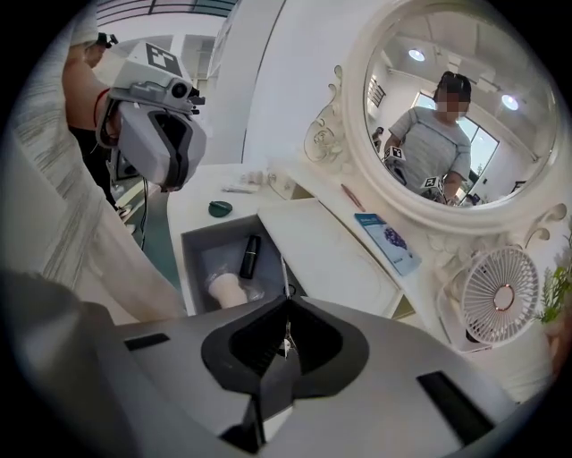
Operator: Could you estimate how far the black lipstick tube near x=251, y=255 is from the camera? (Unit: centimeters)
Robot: 20.9 centimeters
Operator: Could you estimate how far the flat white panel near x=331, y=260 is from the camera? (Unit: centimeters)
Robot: 19.1 centimeters
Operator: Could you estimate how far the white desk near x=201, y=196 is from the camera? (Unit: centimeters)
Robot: 31.5 centimeters
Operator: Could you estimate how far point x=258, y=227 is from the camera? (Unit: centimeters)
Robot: 24.7 centimeters
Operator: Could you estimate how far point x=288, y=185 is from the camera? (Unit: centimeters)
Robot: 37.1 centimeters
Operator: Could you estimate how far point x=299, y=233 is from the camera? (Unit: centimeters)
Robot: 21.1 centimeters
